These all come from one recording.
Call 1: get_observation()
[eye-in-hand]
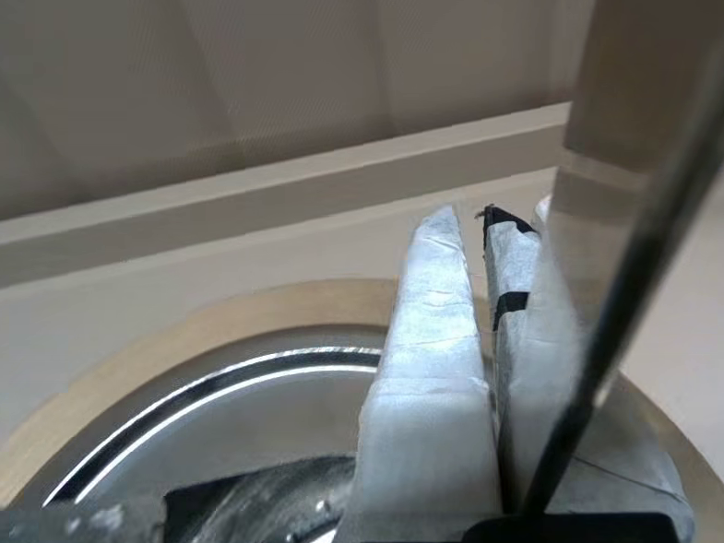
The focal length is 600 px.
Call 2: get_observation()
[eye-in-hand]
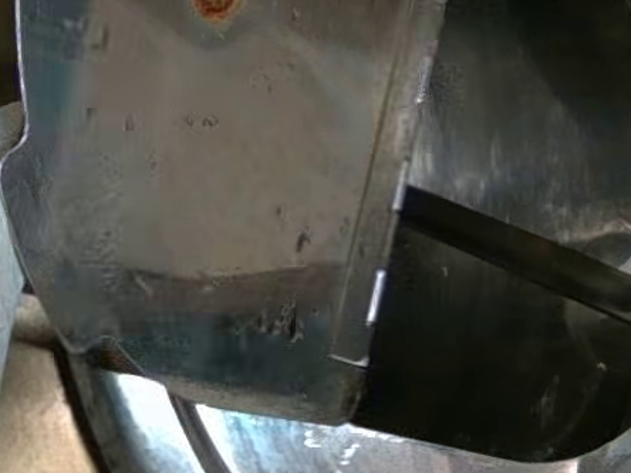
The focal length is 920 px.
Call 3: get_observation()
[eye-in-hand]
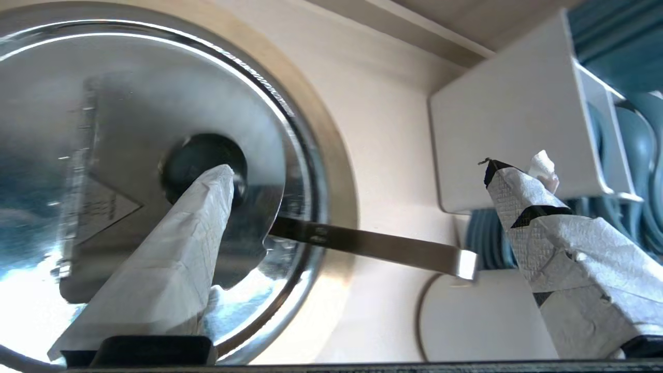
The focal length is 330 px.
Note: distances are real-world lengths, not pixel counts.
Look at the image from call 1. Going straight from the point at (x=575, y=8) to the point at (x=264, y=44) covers 6.0 in.
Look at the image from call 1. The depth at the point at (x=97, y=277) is 11.5 in.
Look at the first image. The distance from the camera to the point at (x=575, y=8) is 11.1 in.
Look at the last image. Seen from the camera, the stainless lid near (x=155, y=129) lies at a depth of 8.4 in.
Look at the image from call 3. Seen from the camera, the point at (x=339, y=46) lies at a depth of 12.8 in.
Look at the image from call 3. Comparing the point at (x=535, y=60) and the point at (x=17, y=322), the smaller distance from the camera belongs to the point at (x=17, y=322).
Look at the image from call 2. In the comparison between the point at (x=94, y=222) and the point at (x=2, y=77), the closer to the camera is the point at (x=94, y=222).
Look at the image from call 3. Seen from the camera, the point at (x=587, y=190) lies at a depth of 9.4 in.
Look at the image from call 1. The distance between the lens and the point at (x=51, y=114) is 10.4 in.
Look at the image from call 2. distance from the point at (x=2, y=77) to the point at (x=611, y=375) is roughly 6.5 in
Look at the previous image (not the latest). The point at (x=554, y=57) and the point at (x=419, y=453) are 4.0 in apart.
